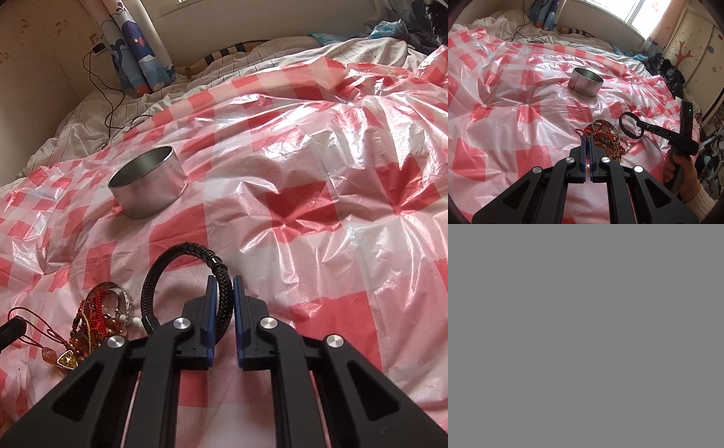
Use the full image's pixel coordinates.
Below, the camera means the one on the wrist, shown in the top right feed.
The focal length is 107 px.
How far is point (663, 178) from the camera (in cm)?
16.5
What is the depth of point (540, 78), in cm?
24.4
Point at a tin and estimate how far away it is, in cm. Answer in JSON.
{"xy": [586, 81], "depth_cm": 27.4}
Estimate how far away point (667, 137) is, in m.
0.176
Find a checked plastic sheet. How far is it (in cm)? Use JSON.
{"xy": [516, 96], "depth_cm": 19.6}
